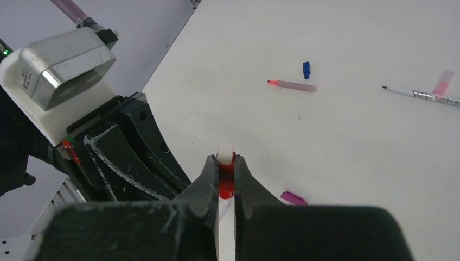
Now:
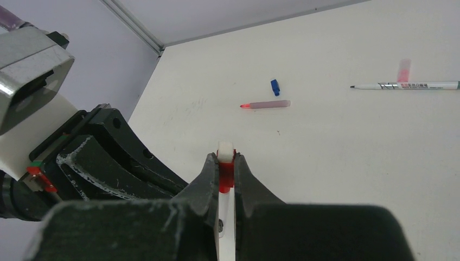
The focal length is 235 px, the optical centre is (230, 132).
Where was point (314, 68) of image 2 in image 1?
[351, 59]
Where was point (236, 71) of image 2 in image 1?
[270, 43]
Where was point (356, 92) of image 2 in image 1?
[387, 94]
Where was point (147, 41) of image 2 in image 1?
out of view
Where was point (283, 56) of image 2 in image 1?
[322, 38]
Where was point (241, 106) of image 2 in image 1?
[268, 81]
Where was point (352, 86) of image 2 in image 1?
[384, 87]
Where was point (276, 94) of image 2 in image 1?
[306, 77]
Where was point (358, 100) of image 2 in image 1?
[386, 102]
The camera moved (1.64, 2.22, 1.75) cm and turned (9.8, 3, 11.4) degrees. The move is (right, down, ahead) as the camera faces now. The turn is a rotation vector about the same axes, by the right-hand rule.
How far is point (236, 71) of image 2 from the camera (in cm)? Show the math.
Match in image 1: (270, 43)
Lens distortion: small
With the camera's turn undone = (270, 43) rotated by (-9.8, -3, -11.4) degrees = (242, 82)
Shift in y = 82 - 71 = 11 px
Pixels from centre = 82 - 132 = -50 px
Depth = (focal length * move down - pixels from centre * move ahead) / shift = (235 * 2.22 - (-50) * 1.75) / 11 = (521.7 - (-87.5)) / 11 = 609.2 / 11 = 55.4 cm
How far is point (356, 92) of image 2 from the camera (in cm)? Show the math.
Match in image 1: (387, 94)
Lens distortion: small
With the camera's turn undone = (387, 94) rotated by (-9.8, -3, -11.4) degrees = (361, 107)
Shift in y = 107 - 92 = 15 px
Pixels from centre = 107 - 132 = -25 px
Depth = (focal length * move down - pixels from centre * move ahead) / shift = (235 * 2.22 - (-25) * 1.75) / 15 = (521.7 - (-43.75)) / 15 = 565.45 / 15 = 37.7 cm
